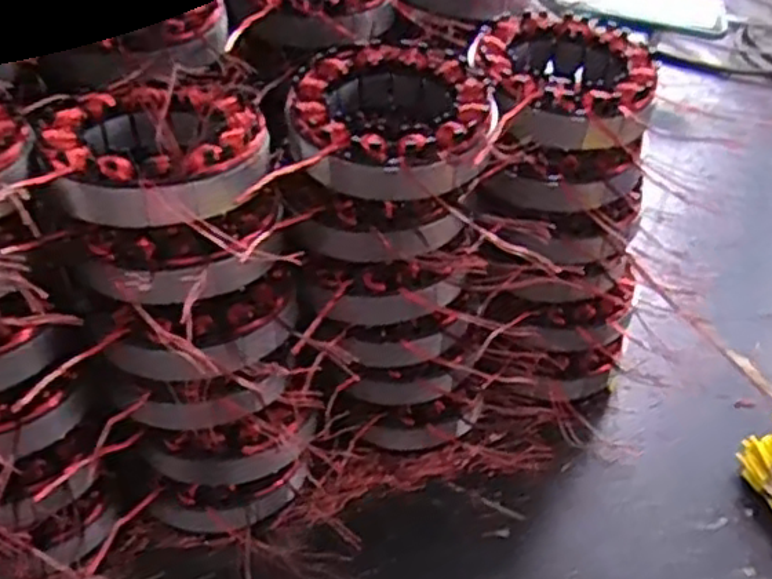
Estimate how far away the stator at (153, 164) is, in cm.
33.1
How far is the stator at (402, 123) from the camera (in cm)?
35.9
